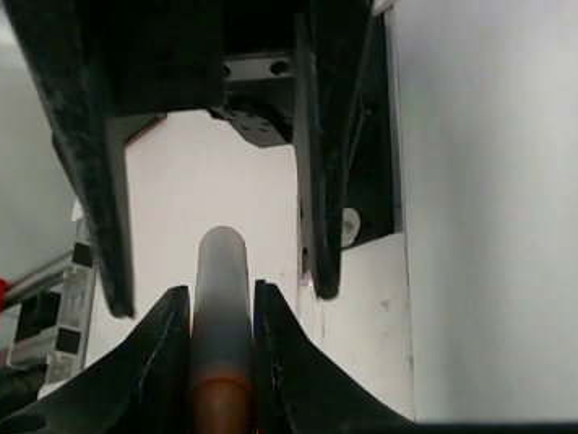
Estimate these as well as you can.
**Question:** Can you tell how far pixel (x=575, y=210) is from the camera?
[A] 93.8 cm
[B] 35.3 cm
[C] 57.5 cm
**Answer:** [B]

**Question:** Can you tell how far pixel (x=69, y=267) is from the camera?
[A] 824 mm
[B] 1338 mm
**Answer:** [A]

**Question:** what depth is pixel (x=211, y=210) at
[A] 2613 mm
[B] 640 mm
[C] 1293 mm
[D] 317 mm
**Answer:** [B]

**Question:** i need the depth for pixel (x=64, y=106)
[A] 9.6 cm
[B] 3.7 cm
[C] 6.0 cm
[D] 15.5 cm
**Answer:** [D]

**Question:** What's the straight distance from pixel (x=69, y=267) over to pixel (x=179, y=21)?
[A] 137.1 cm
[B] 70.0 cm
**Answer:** [B]

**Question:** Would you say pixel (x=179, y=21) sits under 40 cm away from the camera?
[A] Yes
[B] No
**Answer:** [A]

